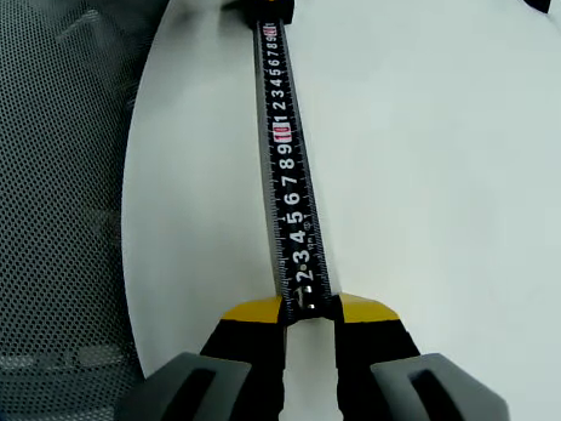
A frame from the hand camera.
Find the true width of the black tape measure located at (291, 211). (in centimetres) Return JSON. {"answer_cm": 2.5}
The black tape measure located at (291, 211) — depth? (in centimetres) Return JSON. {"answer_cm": 13.0}
